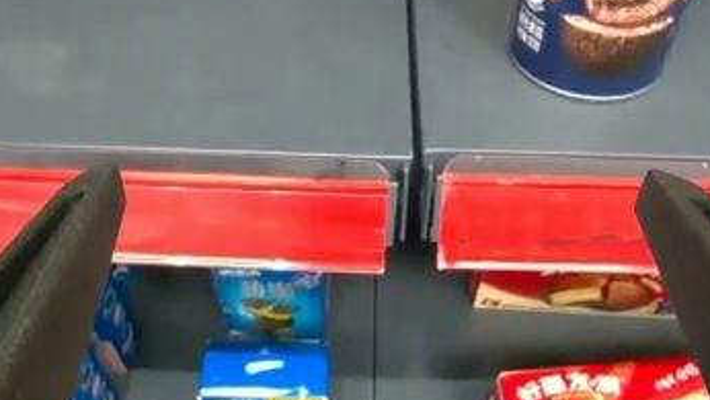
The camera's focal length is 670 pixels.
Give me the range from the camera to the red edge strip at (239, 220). Around 0.24 metres
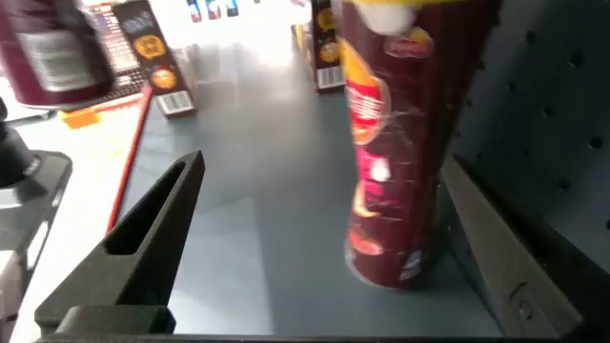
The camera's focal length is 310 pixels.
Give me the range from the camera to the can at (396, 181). Around 0.16 metres
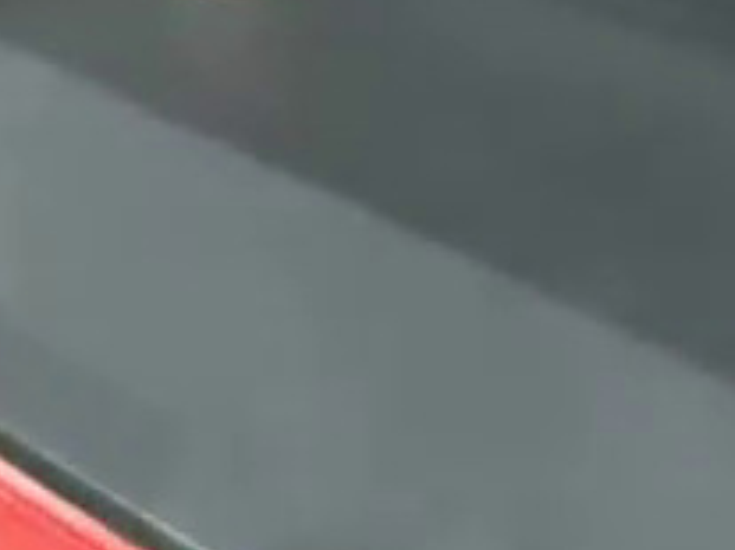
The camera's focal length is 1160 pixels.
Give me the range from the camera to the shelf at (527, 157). Around 0.39 metres
